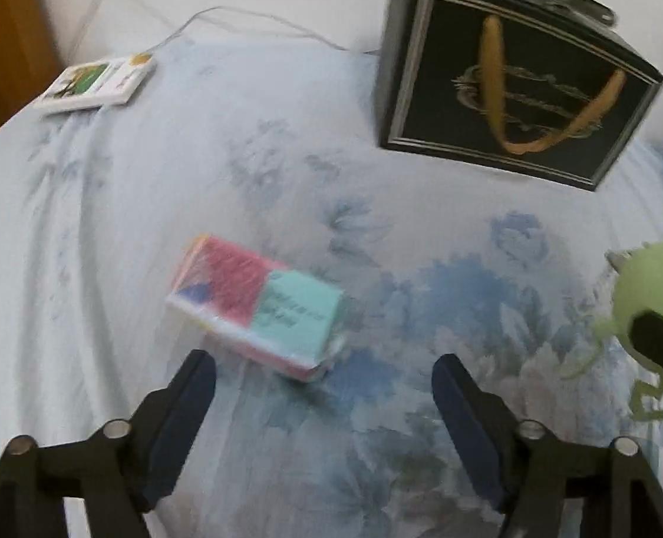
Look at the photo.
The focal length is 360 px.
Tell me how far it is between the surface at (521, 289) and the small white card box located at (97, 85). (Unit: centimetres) 51.1
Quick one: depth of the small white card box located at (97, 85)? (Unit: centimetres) 33.9
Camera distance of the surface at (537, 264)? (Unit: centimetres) 27.9
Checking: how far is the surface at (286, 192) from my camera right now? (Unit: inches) 11.7
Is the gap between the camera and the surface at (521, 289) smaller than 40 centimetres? Yep.
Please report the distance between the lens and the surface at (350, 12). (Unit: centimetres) 41.0
